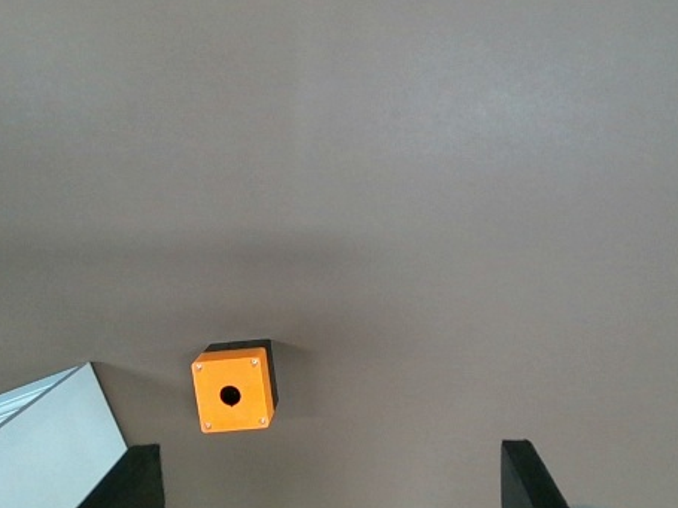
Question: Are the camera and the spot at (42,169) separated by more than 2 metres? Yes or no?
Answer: no

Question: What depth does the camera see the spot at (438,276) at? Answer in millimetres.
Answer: About 629 millimetres from the camera.

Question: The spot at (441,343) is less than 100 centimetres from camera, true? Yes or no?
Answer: yes

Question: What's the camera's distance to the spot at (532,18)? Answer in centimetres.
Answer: Roughly 57.9 centimetres.

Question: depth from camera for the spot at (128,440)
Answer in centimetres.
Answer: 68.5 centimetres, roughly.

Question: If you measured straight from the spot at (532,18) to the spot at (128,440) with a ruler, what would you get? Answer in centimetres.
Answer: Straight line: 64.7 centimetres.

